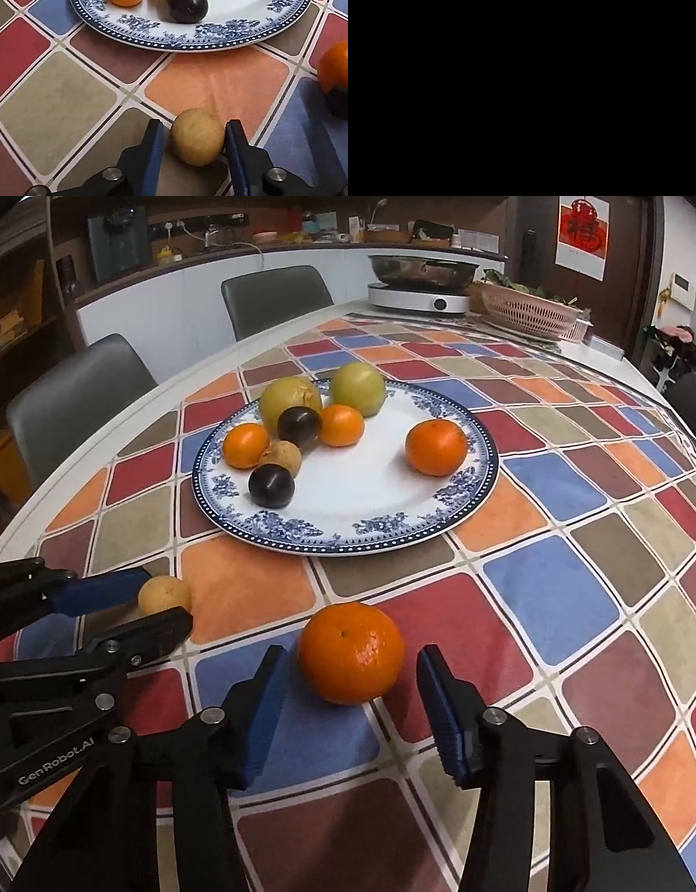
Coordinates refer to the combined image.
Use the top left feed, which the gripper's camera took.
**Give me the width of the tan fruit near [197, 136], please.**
0.024 metres or so.

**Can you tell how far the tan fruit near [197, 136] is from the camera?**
About 0.107 metres from the camera.

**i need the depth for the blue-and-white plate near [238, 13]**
Roughly 0.177 metres from the viewpoint.

